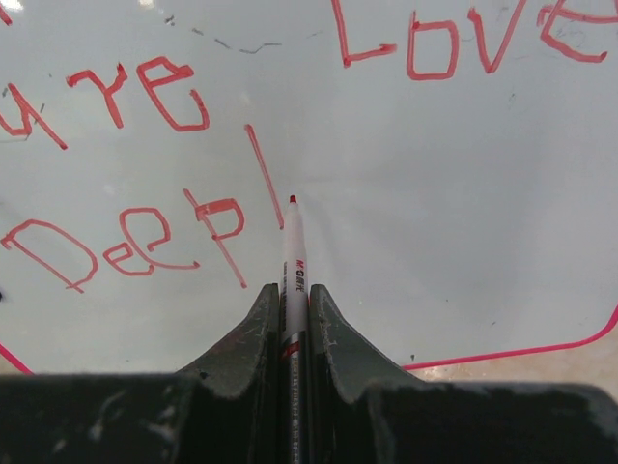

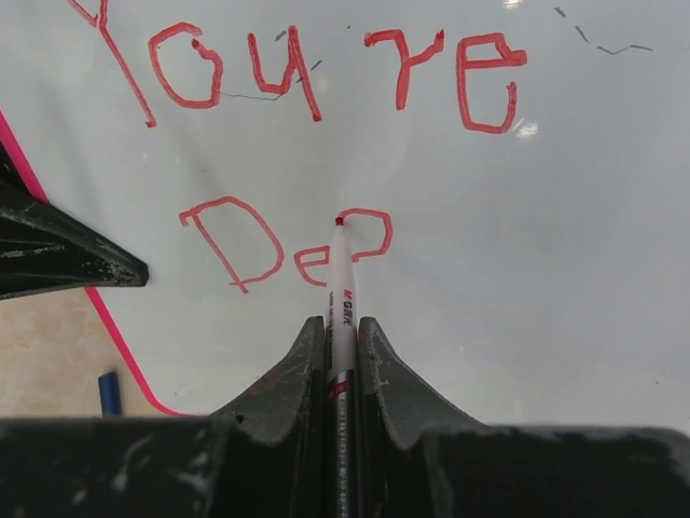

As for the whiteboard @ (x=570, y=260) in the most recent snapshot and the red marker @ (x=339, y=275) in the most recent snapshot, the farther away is the whiteboard.
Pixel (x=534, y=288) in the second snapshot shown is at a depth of 20.5 centimetres.
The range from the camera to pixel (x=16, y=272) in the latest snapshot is 20.8 centimetres.
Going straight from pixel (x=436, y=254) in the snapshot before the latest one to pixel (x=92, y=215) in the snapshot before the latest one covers 18.4 centimetres.
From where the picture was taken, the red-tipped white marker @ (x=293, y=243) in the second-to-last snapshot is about 16.2 centimetres away.
